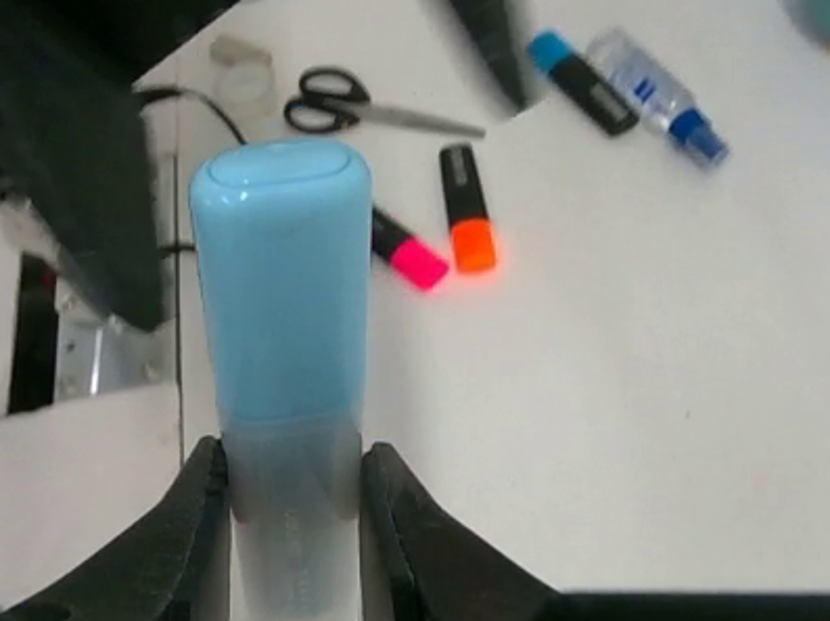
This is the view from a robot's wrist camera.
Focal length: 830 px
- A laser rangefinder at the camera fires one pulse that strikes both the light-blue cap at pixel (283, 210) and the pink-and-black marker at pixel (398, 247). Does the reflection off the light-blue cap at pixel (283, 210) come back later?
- no
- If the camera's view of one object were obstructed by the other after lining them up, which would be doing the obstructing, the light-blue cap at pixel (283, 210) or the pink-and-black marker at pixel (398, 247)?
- the light-blue cap
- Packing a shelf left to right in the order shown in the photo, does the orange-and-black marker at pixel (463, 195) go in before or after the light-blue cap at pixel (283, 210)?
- after
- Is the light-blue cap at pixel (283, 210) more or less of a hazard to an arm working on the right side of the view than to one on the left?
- less
